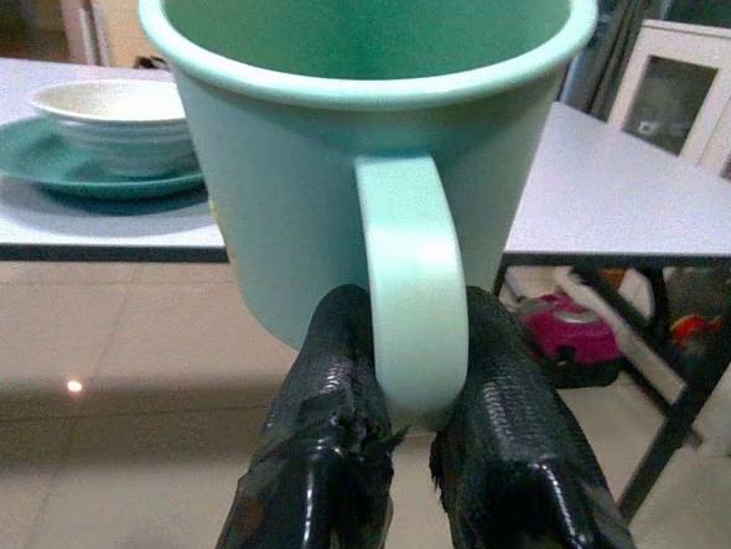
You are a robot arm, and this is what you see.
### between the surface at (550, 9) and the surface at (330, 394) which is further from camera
the surface at (550, 9)

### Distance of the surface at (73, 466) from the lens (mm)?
~903 millimetres

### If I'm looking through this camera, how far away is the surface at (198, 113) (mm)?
~83 millimetres

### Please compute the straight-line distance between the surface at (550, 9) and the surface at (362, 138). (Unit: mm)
~49 millimetres

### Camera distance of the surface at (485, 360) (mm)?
~66 millimetres

